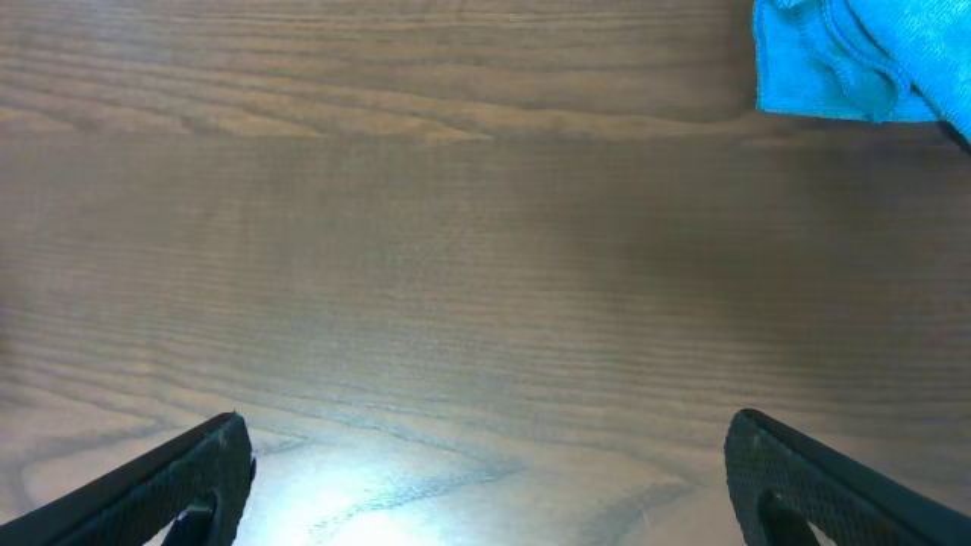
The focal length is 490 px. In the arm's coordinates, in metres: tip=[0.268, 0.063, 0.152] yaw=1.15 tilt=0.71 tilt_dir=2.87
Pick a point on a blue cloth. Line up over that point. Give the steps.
Blue cloth: at (865, 59)
Spot straight below the gripper: (524, 423)
Gap right in the picture ≈ 0.180 m
Gap up in the picture ≈ 0.179 m
Picture right, in the arm's axes = (cos(yaw), sin(yaw)) = (cos(1.15), sin(1.15)) = (0.408, 0.913)
Picture up, in the arm's axes = (-sin(yaw), cos(yaw)) = (-0.913, 0.408)
Move = gap right × picture right + gap up × picture up = 0.180 × (0.408, 0.913) + 0.179 × (-0.913, 0.408) = (-0.090, 0.237) m
Target = tip + move = (0.268, 0.063) + (-0.090, 0.237) = (0.178, 0.300) m
Length of the move = √((-0.090)² + 0.237²) = 0.254 m
Lined up to begin with (within 0.02 m)? 0.254 ≥ 0.02, so no
